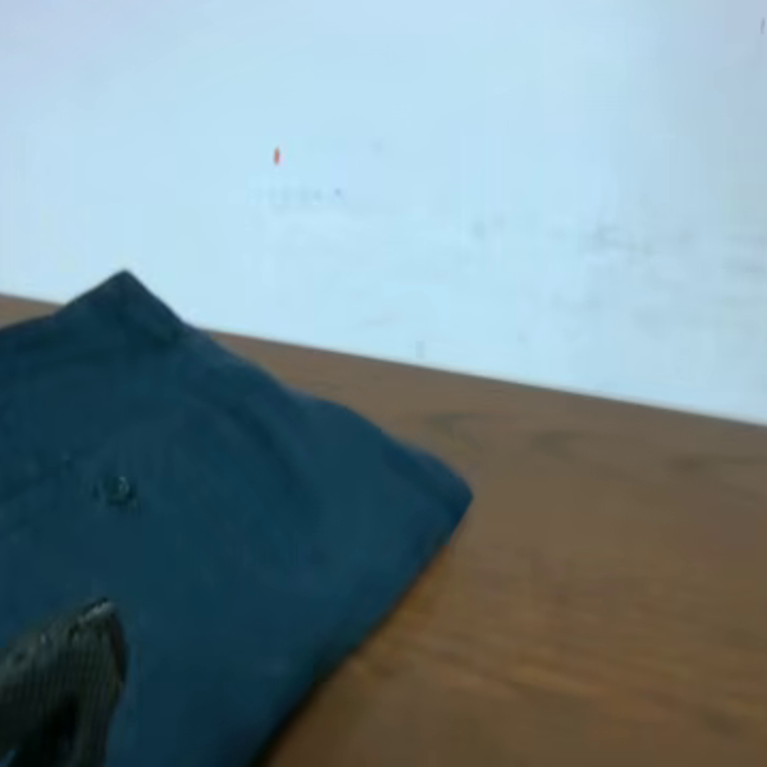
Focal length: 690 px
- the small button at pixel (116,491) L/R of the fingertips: left
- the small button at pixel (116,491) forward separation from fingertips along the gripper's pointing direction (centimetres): 16.9
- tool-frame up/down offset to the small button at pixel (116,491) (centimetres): down by 9.5
